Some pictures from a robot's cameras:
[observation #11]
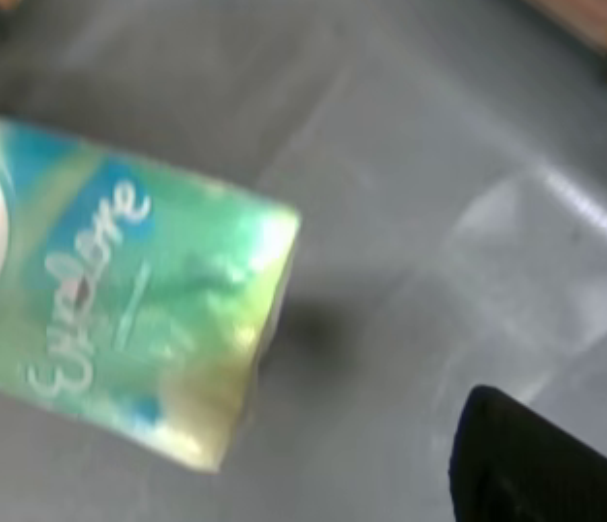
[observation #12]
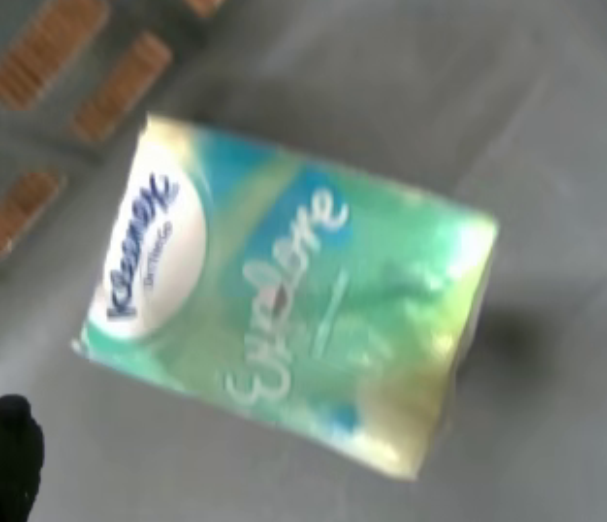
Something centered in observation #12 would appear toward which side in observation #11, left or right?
Left.
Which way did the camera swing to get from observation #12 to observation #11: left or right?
Right.
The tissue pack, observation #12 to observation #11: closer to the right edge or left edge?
Left edge.
